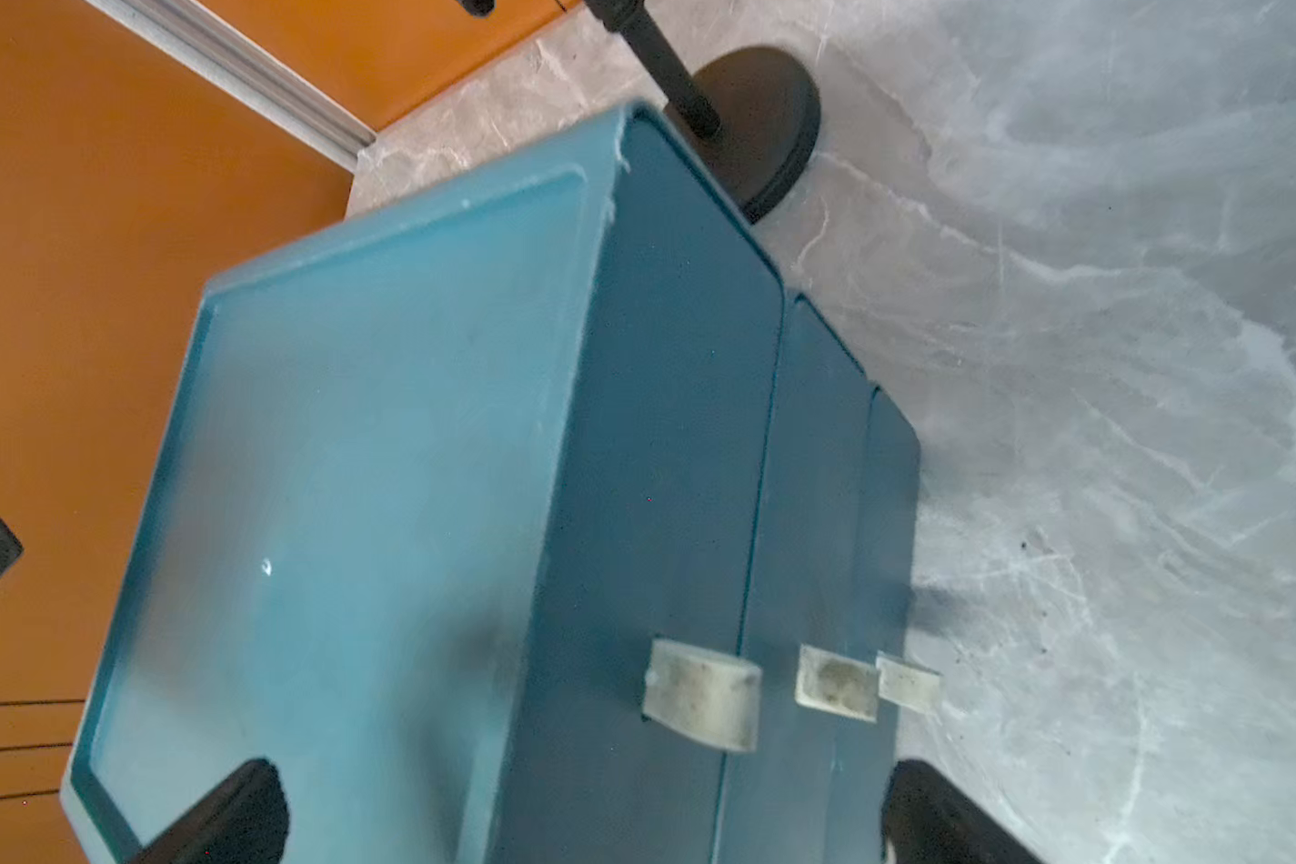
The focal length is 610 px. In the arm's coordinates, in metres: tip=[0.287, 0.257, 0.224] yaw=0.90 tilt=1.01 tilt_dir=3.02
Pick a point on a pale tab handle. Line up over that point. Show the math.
Pale tab handle: pixel (704, 688)
Where the gripper would land: (589, 796)
Offset right in the picture ≈ 0.012 m
Offset up in the picture ≈ 0.015 m
Picture right, in the arm's axes = (cos(yaw), sin(yaw)) = (cos(0.90), sin(0.90)) = (0.622, 0.783)
Picture up, in the arm's axes = (-sin(yaw), cos(yaw)) = (-0.783, 0.622)
Move = offset right · picture right + offset up · picture up = 0.012 · (0.622, 0.783) + 0.015 · (-0.783, 0.622) = (-0.004, 0.019) m
New position = tip + move = (0.287, 0.257) + (-0.004, 0.019) = (0.283, 0.276) m
Length of the move = √((-0.004)² + 0.019²) = 0.019 m
Lined up already (within 0.02 m)? 0.019 < 0.02, so yes
